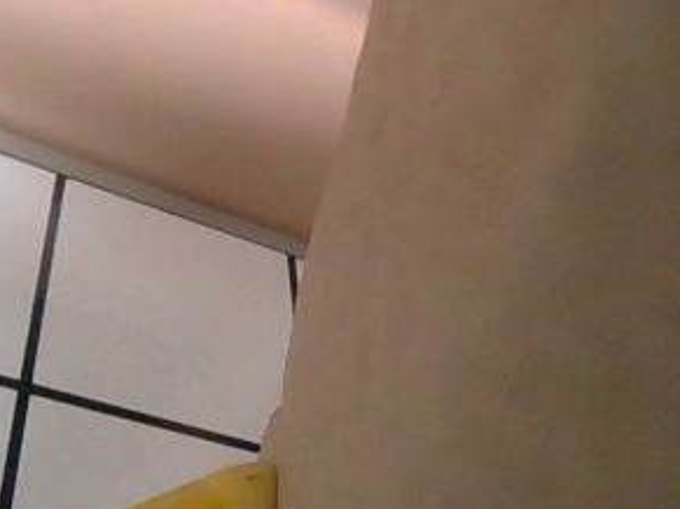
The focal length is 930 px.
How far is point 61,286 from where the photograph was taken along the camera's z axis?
1.006 ft

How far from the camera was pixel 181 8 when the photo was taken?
34.0 centimetres

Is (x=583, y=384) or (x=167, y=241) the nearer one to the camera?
(x=583, y=384)

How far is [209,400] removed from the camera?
31.0 centimetres

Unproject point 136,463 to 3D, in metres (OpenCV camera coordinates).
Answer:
(-0.061, 0.062, 0.278)

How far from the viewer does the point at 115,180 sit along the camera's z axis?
360 millimetres

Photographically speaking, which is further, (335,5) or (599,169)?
(335,5)

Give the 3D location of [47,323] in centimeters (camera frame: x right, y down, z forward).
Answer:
(-9.4, 2.2, 29.3)

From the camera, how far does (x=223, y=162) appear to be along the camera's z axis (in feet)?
1.274

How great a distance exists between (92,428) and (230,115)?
0.149 meters

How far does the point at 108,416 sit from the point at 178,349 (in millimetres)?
41

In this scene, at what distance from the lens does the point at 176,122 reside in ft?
1.222

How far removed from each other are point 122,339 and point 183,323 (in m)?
0.026

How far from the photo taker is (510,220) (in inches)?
2.09

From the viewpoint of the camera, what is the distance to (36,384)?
10.89 inches

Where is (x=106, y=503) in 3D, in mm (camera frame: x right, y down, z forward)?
(-66, 70, 263)

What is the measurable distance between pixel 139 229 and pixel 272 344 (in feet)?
0.217

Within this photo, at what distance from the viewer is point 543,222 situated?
5.0 centimetres

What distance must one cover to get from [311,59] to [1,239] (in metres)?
0.139

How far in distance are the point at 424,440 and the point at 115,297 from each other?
27.0cm

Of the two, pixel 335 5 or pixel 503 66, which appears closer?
pixel 503 66
